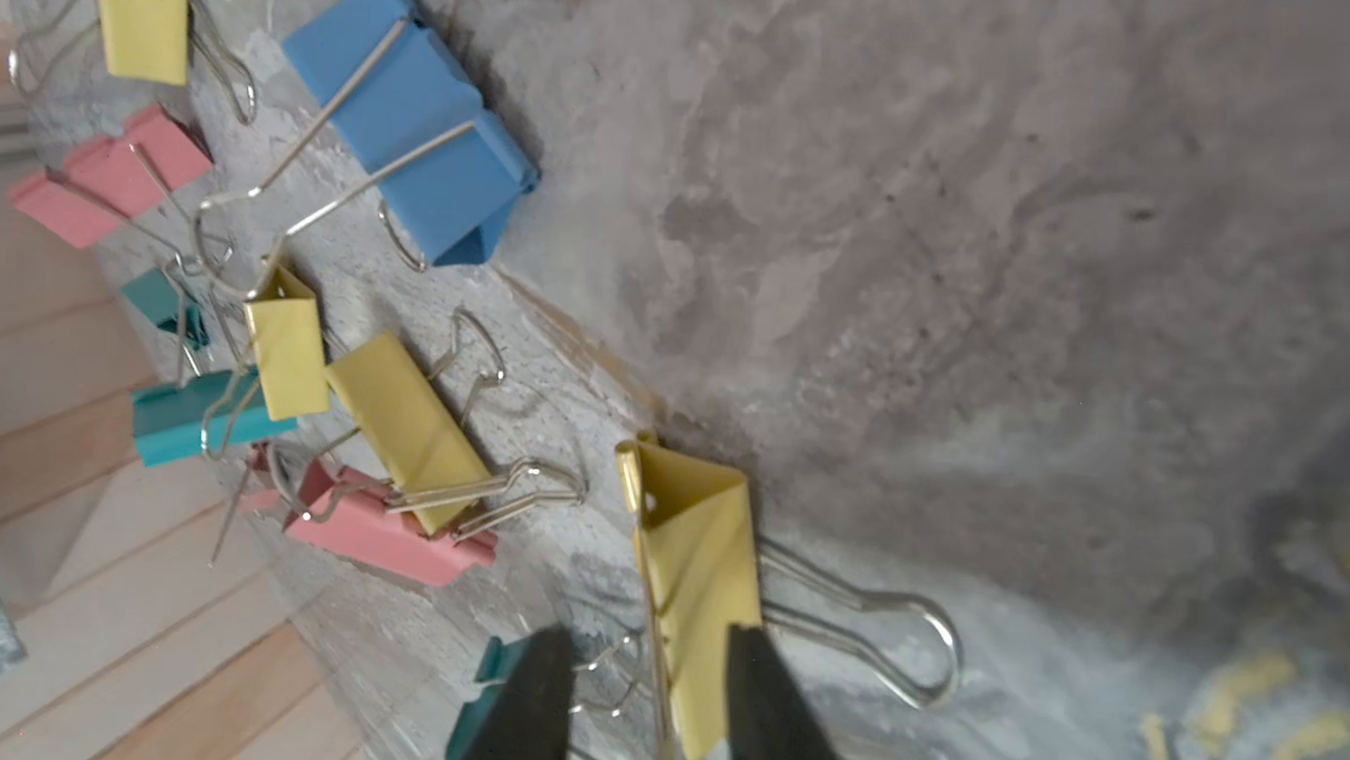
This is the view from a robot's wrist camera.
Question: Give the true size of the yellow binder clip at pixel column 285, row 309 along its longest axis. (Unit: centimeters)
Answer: Best guess, 4.9 cm.

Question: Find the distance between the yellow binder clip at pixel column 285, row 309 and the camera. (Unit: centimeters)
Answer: Estimated at 19.6 cm.

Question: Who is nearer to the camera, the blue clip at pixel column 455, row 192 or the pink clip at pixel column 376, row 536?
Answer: The blue clip is closest.

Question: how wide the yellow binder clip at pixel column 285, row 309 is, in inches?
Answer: 0.9 in

